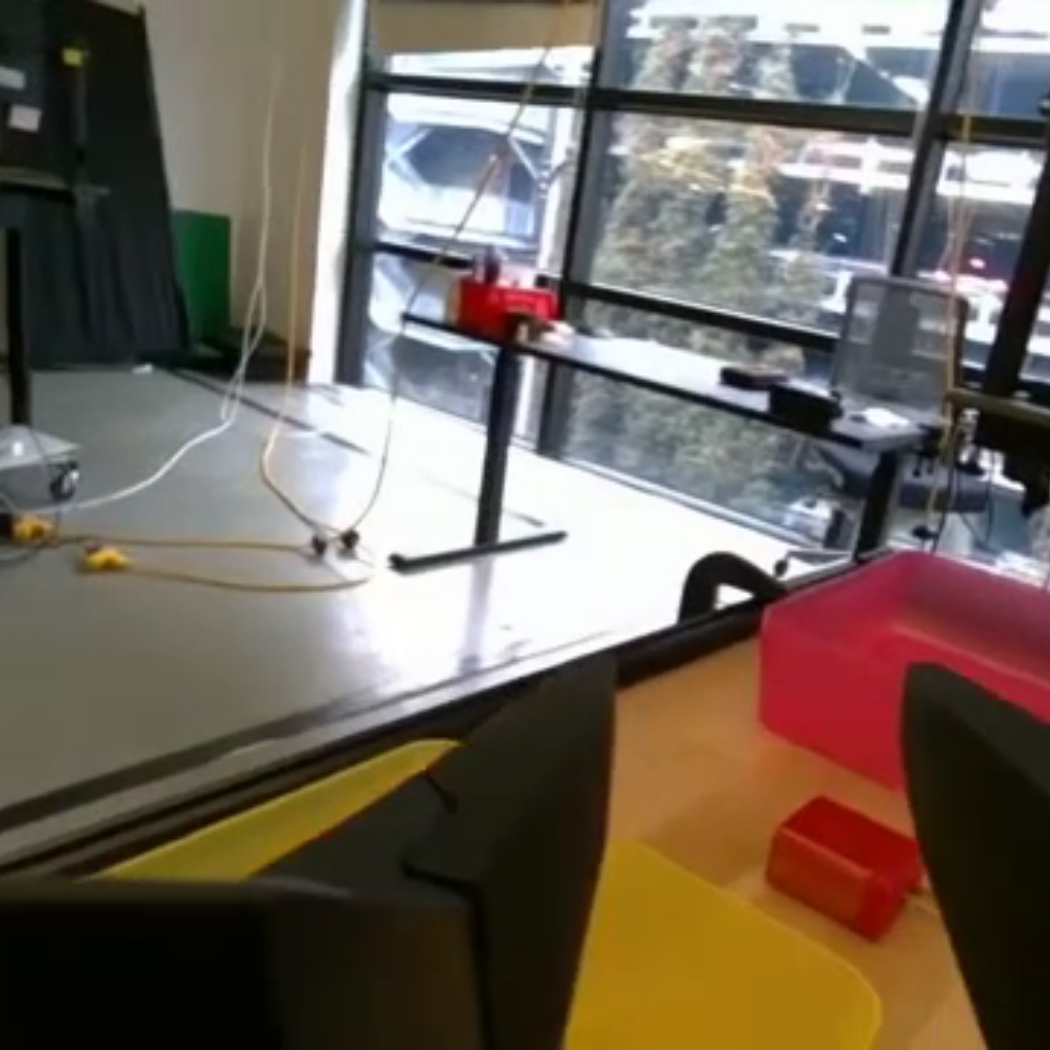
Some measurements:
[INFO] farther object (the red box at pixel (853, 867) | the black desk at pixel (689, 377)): The black desk
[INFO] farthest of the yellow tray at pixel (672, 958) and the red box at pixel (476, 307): The red box
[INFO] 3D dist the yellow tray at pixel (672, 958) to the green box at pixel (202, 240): 506.2 centimetres
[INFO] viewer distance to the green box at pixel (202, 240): 455.6 centimetres
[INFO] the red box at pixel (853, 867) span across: 5.8 centimetres
